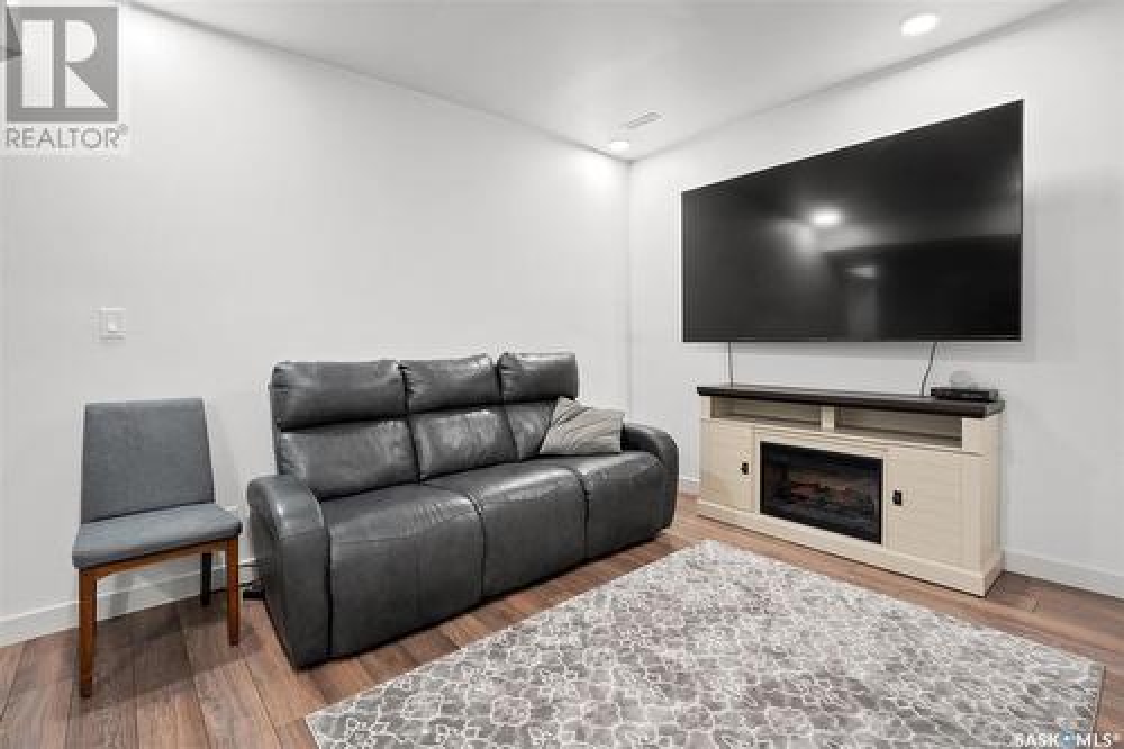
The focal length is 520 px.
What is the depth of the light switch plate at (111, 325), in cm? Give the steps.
Edges: (111, 307), (111, 340)
Physical size ~ 14.2 cm
Apparent size = 340 - 307 = 33 px
Depth = focal length * physical size / apparent size = 520 * 14.2 / 33 = 223.8 cm
